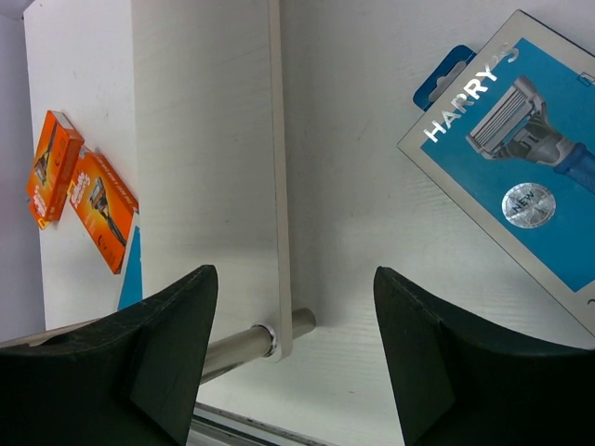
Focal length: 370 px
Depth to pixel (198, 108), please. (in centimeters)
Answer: 35.2 centimeters
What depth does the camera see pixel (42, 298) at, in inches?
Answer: 30.5 inches
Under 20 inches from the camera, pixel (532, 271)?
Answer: yes
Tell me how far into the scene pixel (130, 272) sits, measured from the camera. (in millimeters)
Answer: 487 millimeters
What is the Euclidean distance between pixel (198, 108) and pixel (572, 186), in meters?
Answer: 0.305 meters
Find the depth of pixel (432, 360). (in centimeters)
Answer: 8.3 centimeters
